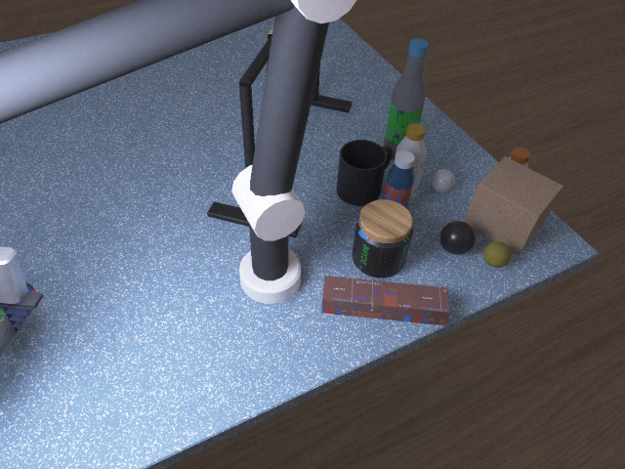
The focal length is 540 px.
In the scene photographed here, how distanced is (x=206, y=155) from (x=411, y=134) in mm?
402

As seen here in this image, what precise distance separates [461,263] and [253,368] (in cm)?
38.1

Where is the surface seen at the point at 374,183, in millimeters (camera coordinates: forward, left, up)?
(929, -107, 89)

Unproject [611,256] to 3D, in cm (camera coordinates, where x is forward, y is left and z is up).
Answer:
(191.7, -106.7, -7.8)

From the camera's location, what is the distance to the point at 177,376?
2.404ft

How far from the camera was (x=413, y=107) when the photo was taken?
37.68 inches

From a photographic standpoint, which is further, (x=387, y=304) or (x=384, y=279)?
(x=384, y=279)

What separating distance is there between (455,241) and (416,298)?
13.0 cm

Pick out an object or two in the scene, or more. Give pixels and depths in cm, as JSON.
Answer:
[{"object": "box", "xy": [385, 300], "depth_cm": 78.5}, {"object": "jar", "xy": [382, 238], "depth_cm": 78.7}, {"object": "bottle", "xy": [407, 96], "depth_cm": 94.2}, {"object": "ball", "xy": [442, 181], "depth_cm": 96.3}]

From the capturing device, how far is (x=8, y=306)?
603 millimetres

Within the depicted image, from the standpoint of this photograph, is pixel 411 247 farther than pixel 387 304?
Yes

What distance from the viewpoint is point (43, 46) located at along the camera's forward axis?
1.531 feet

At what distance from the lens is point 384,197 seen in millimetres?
921

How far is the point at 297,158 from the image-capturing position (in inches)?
25.76

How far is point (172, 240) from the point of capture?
2.929ft

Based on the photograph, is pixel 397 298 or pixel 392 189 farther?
pixel 392 189

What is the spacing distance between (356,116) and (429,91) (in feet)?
5.121

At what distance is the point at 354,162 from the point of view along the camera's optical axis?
3.236 ft
